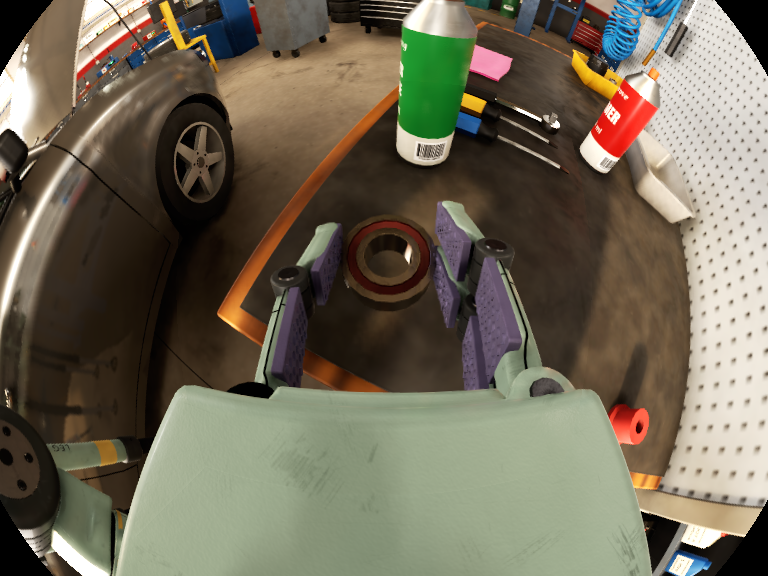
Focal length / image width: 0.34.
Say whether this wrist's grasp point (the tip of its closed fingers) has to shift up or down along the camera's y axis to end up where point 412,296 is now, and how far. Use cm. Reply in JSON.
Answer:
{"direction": "down", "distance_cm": 2.1}

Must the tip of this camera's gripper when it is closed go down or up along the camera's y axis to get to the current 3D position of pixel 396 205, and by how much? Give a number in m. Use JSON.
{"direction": "up", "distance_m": 0.068}

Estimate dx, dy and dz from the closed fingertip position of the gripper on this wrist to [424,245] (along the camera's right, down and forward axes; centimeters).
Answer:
(2.0, -0.6, 1.2)

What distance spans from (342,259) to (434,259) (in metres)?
0.05

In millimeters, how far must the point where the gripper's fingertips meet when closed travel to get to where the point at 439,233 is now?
28

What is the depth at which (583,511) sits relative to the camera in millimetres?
20

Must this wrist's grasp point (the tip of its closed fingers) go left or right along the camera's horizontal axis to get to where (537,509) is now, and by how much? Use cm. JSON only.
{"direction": "right", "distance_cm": 1.8}

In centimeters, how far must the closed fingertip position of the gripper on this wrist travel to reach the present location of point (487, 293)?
6.5

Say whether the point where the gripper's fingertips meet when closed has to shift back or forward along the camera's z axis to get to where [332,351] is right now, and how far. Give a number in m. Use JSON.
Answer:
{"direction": "forward", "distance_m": 0.086}

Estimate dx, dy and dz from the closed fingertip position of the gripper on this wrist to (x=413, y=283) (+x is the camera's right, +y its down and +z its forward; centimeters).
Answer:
(1.3, 1.5, 0.5)

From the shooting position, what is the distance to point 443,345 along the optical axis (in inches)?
8.55

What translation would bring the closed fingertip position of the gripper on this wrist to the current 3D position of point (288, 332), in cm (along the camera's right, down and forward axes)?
(-3.0, 3.0, -5.6)

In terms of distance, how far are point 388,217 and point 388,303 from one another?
5.0cm

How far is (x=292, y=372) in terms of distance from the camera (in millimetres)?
71

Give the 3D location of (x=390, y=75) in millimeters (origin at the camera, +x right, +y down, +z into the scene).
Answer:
(57, -1851, 1783)

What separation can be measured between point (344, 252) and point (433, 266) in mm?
48

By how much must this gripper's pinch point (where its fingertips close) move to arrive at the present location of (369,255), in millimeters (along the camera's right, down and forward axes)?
(-11, -2, 25)

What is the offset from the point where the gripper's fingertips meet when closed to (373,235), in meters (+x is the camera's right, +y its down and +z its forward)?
(-0.008, -0.012, 0.014)

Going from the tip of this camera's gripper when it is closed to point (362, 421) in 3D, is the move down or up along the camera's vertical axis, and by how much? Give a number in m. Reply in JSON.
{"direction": "down", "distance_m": 0.037}

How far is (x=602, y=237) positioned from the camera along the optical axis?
25.8cm
